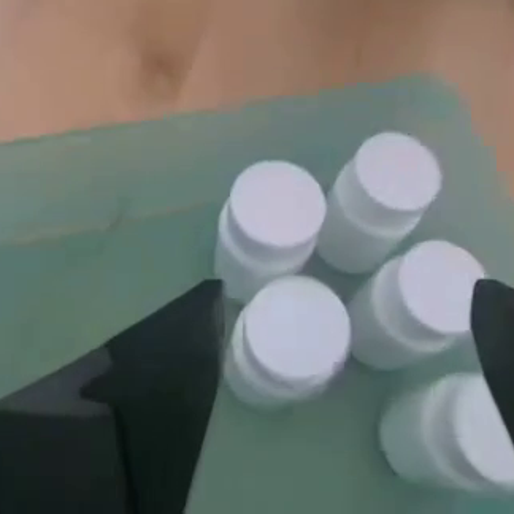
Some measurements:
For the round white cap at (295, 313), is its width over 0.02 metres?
Yep.
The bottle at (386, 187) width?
~0.037 metres.
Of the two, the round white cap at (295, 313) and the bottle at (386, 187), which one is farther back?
The bottle.
